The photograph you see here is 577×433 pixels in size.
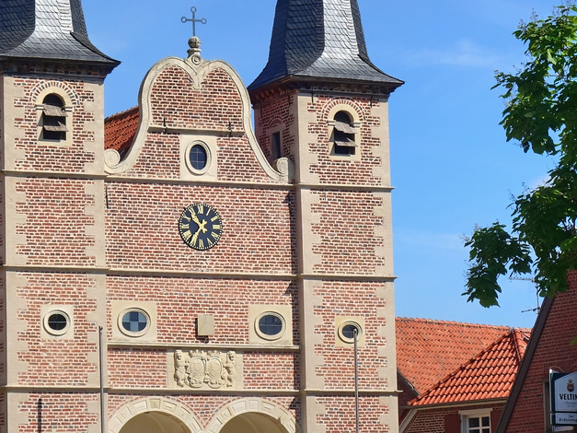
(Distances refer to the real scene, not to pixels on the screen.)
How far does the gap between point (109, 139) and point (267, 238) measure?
21.9ft

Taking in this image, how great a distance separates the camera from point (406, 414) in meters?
49.4

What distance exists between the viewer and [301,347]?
146ft

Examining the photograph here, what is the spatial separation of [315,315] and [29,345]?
7294mm

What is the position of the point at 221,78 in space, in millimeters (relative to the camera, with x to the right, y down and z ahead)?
(-1669, -3416, 44914)

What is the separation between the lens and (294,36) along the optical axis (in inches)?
1818

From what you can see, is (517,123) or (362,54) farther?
(362,54)

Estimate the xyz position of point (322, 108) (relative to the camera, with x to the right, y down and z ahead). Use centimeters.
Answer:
(85, -272, 4563)

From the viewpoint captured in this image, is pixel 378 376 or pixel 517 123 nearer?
pixel 517 123

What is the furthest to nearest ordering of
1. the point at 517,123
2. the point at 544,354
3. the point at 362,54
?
1. the point at 362,54
2. the point at 544,354
3. the point at 517,123

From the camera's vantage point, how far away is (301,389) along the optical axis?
146 ft

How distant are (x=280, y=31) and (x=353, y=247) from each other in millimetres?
5962

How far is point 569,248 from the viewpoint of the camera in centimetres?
2947

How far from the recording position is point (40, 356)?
41.7 m

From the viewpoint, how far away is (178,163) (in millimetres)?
44135

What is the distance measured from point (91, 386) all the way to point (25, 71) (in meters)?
7.60

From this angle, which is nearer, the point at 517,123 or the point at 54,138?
the point at 517,123

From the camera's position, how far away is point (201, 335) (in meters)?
43.6

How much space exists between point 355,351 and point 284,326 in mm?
1947

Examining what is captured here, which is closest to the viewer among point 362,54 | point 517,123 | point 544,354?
point 517,123

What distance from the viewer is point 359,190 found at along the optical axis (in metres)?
45.7

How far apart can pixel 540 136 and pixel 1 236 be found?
1713cm

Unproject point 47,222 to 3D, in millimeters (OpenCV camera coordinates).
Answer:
(-5655, 141, 42293)
